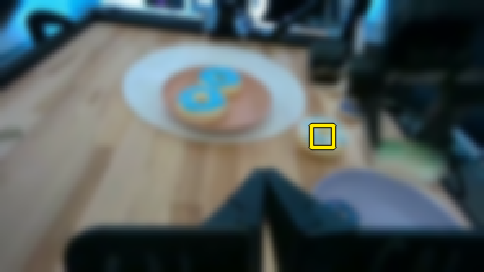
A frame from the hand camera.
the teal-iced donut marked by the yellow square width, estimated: 3.1 in.
